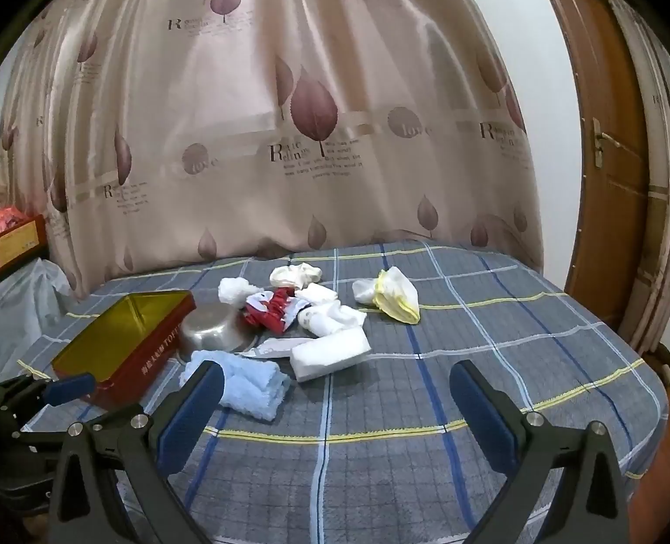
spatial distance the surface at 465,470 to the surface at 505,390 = 108 millimetres
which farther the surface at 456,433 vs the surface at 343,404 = the surface at 343,404
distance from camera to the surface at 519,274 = 449 millimetres
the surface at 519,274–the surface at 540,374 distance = 291 millimetres
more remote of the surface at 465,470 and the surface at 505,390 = the surface at 505,390
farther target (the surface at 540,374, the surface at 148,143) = the surface at 148,143
